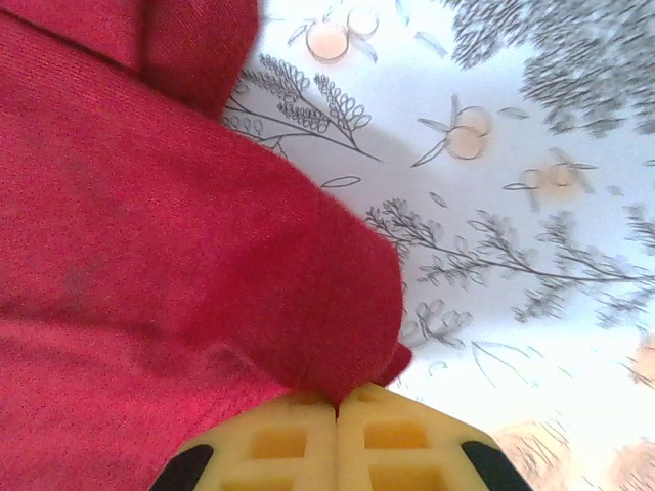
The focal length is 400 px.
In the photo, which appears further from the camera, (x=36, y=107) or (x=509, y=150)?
(x=509, y=150)

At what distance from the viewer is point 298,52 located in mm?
109

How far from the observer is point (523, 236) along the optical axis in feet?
0.384

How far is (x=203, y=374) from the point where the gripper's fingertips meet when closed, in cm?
3.8

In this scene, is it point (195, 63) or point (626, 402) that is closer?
point (195, 63)

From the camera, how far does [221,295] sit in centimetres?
10.0

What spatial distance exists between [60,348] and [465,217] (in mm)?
119

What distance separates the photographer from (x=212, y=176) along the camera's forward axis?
0.320 feet

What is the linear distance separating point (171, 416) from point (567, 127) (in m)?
0.140

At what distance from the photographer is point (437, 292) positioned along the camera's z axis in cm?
11.8

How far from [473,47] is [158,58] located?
0.274ft

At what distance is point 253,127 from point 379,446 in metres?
0.085

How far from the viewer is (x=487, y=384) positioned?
0.401ft

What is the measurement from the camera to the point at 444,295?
0.118m

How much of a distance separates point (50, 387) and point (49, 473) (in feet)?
0.091

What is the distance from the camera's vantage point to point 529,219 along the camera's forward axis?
0.383 ft

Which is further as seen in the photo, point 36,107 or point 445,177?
point 445,177

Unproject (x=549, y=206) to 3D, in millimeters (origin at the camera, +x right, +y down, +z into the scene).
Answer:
(64, -11, 116)

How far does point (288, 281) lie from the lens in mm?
93

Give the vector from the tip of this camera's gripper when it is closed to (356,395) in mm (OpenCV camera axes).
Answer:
(4, -5, -12)

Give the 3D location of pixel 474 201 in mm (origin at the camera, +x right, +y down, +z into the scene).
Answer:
(42, -13, 116)

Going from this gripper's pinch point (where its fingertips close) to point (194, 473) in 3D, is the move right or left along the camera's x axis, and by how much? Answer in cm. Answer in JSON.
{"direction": "left", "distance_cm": 2.1}

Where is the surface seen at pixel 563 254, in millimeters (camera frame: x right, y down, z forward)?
(69, 3, 118)

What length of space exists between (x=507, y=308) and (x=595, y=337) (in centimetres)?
3.0

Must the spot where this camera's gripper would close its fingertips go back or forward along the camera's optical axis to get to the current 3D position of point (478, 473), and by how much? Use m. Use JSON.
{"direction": "back", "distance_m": 0.037}
